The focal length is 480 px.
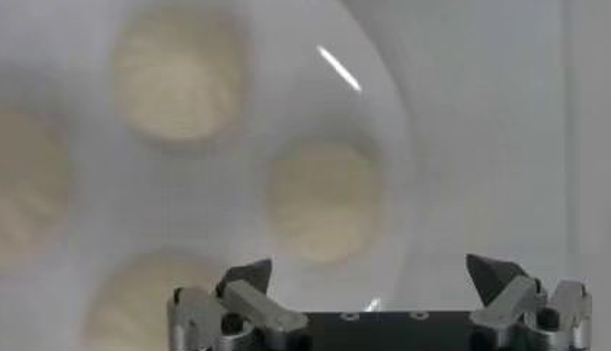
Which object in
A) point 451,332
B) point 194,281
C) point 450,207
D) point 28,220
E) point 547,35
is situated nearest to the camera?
point 451,332

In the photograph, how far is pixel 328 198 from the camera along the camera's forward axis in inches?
13.43

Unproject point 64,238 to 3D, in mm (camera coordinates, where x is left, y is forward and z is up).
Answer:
(134, 282, -35)

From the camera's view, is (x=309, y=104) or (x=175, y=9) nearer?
(x=175, y=9)

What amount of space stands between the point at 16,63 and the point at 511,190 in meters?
0.379

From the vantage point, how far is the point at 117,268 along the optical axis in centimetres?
29.3

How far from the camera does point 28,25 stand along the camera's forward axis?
0.886 feet

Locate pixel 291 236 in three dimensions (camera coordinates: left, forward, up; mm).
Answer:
(9, 332, -41)

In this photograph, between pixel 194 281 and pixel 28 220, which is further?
pixel 194 281

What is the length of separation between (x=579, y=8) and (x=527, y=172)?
177mm

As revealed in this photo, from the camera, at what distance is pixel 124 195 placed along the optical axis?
0.295 metres

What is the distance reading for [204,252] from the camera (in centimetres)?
31.2

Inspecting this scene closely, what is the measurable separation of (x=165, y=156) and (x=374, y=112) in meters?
0.147

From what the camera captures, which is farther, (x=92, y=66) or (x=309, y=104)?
(x=309, y=104)

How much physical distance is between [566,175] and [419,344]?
37.3 centimetres

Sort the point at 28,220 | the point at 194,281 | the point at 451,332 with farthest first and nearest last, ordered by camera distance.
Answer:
1. the point at 194,281
2. the point at 28,220
3. the point at 451,332

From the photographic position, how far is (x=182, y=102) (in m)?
0.306

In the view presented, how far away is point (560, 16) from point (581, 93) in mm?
79

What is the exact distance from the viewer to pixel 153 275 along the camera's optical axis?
0.987ft

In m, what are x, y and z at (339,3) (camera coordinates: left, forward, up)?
(-0.024, 0.325, 0.118)

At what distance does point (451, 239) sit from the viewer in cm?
39.2

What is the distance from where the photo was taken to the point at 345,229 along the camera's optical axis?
34.4 cm

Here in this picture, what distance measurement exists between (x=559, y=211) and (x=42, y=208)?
1.386 feet
